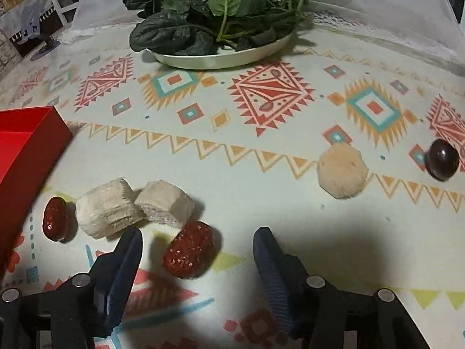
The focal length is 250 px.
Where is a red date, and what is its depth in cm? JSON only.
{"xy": [189, 248], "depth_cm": 11.5}
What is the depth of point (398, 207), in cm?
11.6
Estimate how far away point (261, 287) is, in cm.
11.2
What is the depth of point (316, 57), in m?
0.22
